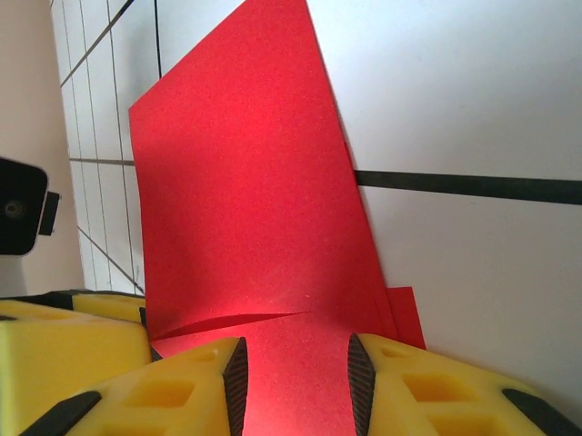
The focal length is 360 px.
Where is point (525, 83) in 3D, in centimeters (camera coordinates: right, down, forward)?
(4.1, -2.4, 6.2)

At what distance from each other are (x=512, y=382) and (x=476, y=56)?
61 mm

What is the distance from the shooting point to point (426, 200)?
0.264ft

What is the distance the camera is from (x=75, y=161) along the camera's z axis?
0.484 m

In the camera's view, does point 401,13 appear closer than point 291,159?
Yes

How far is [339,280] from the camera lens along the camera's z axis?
0.101 m

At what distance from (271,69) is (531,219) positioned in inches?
3.46

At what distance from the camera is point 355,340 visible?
8.7cm

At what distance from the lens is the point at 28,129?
0.516 m

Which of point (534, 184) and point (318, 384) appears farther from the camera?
point (318, 384)

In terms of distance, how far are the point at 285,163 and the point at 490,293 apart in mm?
68

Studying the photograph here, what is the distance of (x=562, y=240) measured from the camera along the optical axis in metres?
0.061

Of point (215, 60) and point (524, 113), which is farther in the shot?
point (215, 60)

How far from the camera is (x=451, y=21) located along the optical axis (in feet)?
0.233

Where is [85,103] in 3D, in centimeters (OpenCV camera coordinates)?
(-21.4, -12.4, 37.1)

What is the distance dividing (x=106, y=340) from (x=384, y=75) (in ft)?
0.353

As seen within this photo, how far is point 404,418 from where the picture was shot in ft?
0.183

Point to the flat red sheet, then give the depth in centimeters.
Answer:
(245, 200), 13.0 centimeters
